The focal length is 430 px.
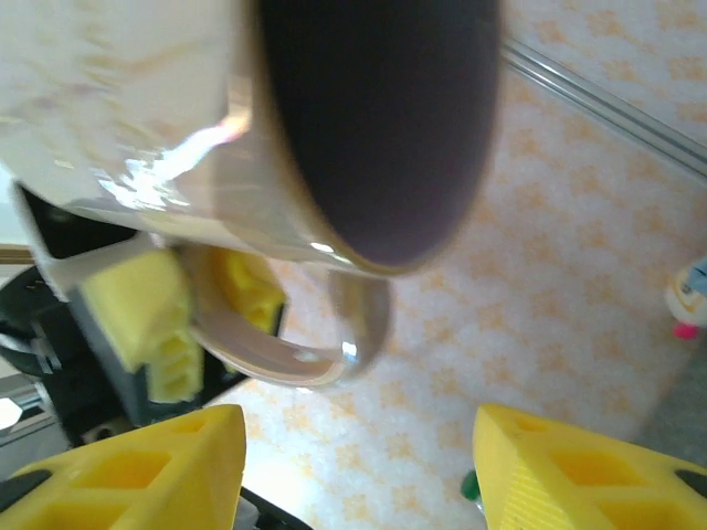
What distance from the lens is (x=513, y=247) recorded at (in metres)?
0.75

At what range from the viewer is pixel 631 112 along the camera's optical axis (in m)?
0.71

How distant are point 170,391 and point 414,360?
650 mm

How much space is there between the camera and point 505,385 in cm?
75.2

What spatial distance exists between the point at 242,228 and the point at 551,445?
0.207 feet

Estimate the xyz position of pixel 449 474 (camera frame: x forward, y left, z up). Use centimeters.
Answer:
(76.1, -16.1, -37.7)

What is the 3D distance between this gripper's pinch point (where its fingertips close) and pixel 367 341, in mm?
21

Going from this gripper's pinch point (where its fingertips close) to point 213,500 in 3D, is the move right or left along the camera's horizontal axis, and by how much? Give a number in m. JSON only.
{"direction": "left", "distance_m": 0.026}

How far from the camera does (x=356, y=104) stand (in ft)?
0.36

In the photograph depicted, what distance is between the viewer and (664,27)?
1.763 feet

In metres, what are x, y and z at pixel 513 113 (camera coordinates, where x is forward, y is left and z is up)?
(0.757, -0.273, 0.261)

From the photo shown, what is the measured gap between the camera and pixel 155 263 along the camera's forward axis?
0.446 feet

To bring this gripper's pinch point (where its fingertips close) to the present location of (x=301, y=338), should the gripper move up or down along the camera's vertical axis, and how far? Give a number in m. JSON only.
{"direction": "down", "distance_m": 0.104}

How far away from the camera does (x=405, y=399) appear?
2.536ft

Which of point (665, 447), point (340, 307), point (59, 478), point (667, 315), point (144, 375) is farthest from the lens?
point (667, 315)

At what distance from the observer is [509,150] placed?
757 mm

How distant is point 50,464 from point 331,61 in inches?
3.98

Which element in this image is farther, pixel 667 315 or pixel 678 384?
pixel 667 315

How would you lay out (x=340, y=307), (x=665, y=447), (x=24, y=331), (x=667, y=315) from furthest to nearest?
1. (x=667, y=315)
2. (x=665, y=447)
3. (x=24, y=331)
4. (x=340, y=307)

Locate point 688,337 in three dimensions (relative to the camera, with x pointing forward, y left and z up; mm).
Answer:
(654, -506, -116)

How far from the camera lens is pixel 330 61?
0.11m

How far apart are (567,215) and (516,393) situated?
321mm

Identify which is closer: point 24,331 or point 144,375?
point 144,375

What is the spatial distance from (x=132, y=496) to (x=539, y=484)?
0.06 m

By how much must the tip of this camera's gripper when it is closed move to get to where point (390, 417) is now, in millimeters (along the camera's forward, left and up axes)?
(683, -58, -247)

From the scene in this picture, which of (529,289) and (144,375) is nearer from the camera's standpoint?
(144,375)

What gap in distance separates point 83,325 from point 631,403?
0.83 m
